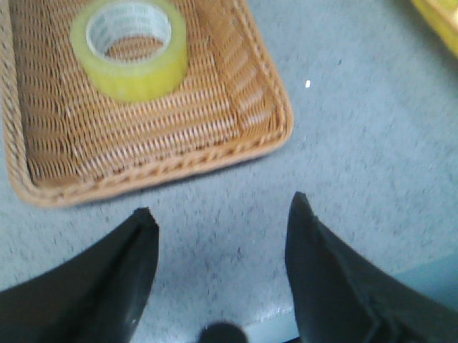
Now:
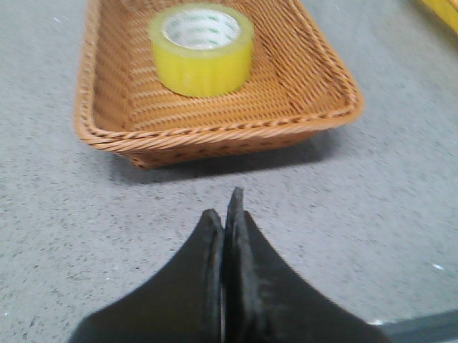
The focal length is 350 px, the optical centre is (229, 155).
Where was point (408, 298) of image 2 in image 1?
hidden
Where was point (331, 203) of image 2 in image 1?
[266, 206]
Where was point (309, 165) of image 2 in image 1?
[248, 167]
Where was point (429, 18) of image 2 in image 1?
out of view
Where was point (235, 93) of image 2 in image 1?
[174, 93]
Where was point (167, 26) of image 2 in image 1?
[92, 27]
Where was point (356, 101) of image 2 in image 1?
[285, 121]
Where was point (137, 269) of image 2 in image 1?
hidden
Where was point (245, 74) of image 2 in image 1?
[183, 71]
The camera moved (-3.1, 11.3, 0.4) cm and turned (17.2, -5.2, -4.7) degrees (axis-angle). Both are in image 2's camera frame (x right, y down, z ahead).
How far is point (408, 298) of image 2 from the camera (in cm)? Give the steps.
Same point in image 1: hidden, so can't triangulate
Depth ~ 25.6 cm
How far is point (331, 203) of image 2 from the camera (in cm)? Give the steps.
Same point in image 1: (266, 206)
Lens distortion: small
Without the rotation = (266, 206) rotated by (-17.2, 5.2, 4.7) degrees = (295, 328)
Shift in y = 328 - 203 = 125 px
Pixels from centre = 328 - 155 = 173 px
Depth = (focal length * move down - pixels from centre * move ahead) / shift = (350 * 11.3 - 173 * 0.4) / 125 = (3955 - 69.2) / 125 = 3885.8 / 125 = 31.1 cm
